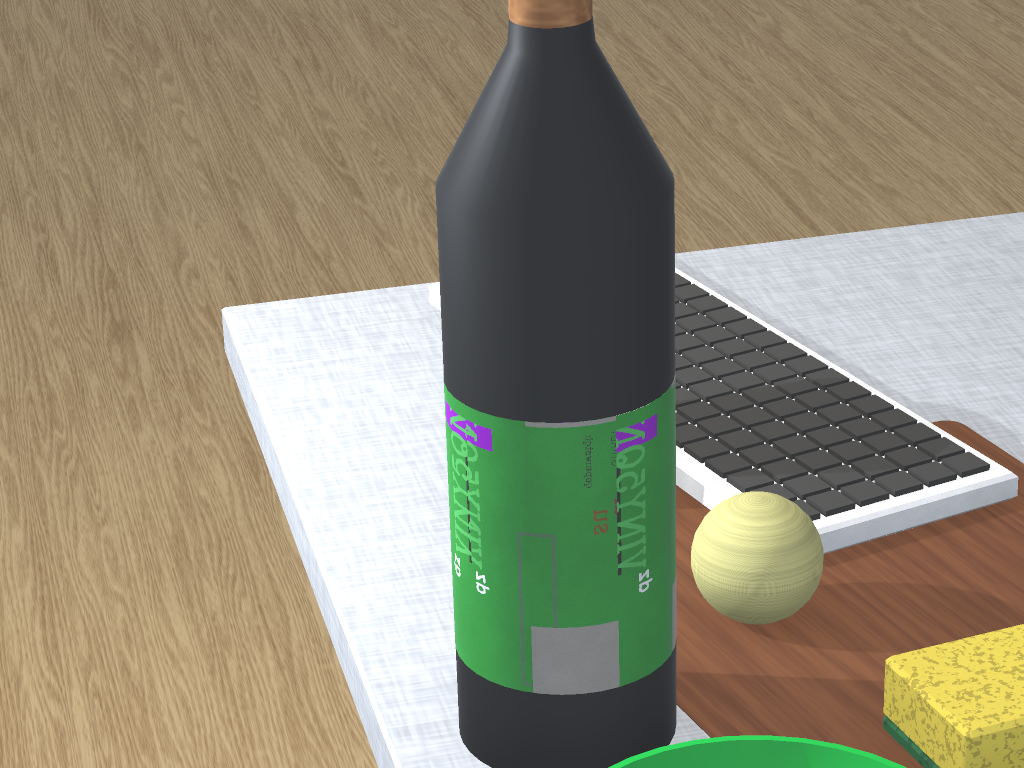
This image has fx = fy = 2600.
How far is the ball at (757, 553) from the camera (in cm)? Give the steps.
True span ≈ 5.6 cm
Endpoints: (757, 491), (757, 624)
Span in the image = 624 - 491 = 133 px
Depth = focal length × true span / span in the image = 2600 × 5.6 / 133 = 109.5 cm
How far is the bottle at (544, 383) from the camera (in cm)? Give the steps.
True span ≈ 8.6 cm
Endpoints: (444, 384), (675, 383)
Span in the image = √((675 - 444)² + (384 - 383)²) = 231 px
Depth = focal length × true span / span in the image = 2600 × 8.6 / 231 = 96.8 cm
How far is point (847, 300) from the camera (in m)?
1.446
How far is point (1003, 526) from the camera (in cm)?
119.5
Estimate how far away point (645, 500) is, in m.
0.976
